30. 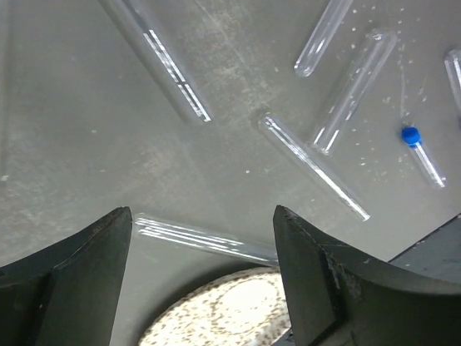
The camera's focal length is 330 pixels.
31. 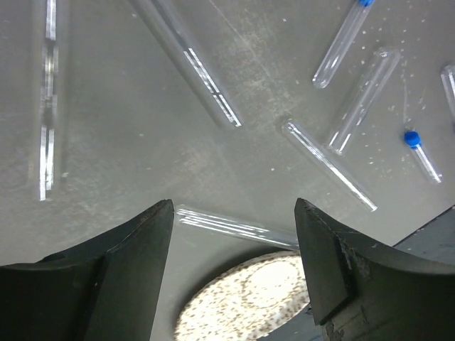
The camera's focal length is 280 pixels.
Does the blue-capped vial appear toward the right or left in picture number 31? right
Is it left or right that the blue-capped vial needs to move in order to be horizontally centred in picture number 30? left
